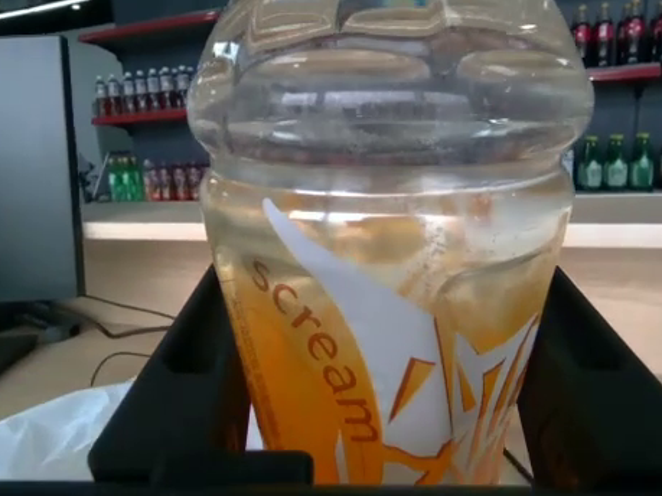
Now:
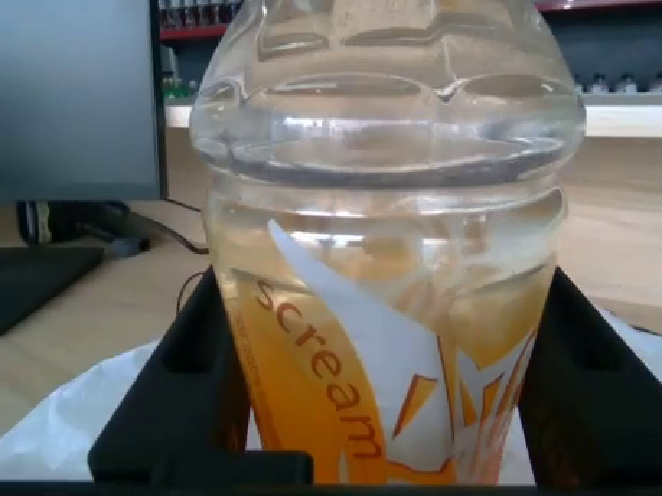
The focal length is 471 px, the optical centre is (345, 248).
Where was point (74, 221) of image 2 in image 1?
[12, 313]
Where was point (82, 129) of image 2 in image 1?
[12, 244]
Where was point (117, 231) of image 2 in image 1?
[50, 320]
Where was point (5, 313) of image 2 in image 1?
out of view
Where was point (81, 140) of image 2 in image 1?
[10, 253]
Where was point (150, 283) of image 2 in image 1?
[74, 364]
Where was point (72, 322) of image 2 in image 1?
[1, 403]
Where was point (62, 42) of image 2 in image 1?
out of view
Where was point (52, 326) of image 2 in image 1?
out of view
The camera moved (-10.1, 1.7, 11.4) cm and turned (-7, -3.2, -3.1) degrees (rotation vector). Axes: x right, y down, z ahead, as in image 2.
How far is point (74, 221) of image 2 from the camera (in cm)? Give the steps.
Same point in image 1: (12, 313)
Lens distortion: small
Without the rotation = (12, 313) rotated by (7, 3.2, 3.1) degrees = (51, 237)
Shift in x = 51 - 74 = -23 px
Pixels from centre = 51 - 345 = -294 px
Depth = (focal length * move right - pixels from centre * move ahead) / shift = (471 * (-10.1) - (-294) * 11.4) / (-23) = (-4757.1 - (-3351.6)) / (-23) = -1405.5 / (-23) = 61.1 cm
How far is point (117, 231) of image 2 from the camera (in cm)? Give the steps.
Same point in image 1: (50, 320)
Lens distortion: small
Without the rotation = (50, 320) rotated by (7, 3.2, 3.1) degrees = (86, 246)
Shift in x = 86 - 117 = -31 px
Pixels from centre = 86 - 345 = -259 px
Depth = (focal length * move right - pixels from centre * move ahead) / shift = (471 * (-10.1) - (-259) * 11.4) / (-31) = (-4757.1 - (-2952.6)) / (-31) = -1804.5 / (-31) = 58.2 cm
